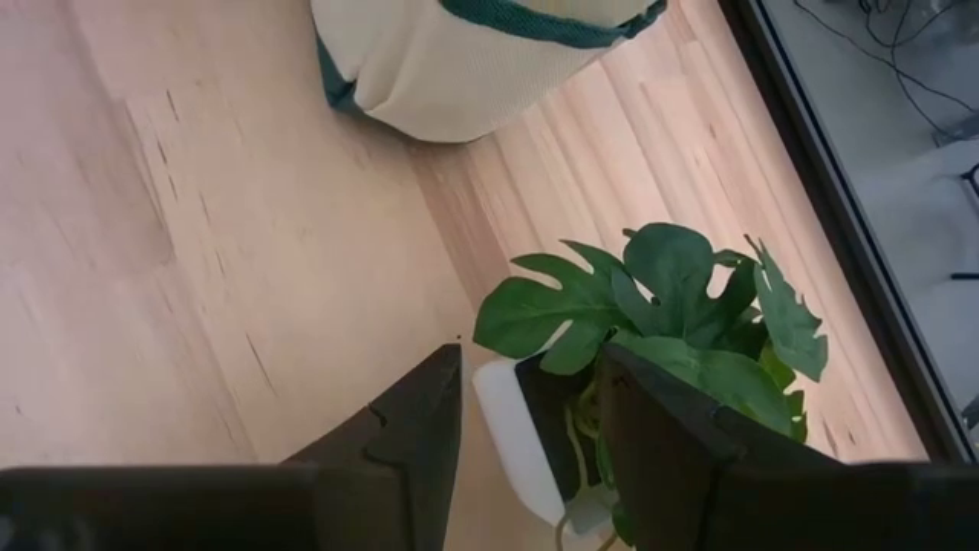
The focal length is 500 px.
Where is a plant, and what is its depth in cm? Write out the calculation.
Pixel: (731, 346)
Endpoints: (556, 280), (826, 354)
Size in pixels = sqrt((826 - 556)^2 + (354 - 280)^2) = 280 px
Actual size ≈ 8.9 cm
Depth = focal length * actual size / size in pixels = 500 * 8.9 / 280 = 15.9 cm
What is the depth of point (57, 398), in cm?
17.6
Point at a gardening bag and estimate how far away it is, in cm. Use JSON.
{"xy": [436, 66], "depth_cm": 17.7}
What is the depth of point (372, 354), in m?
0.220
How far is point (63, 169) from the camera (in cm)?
19.1
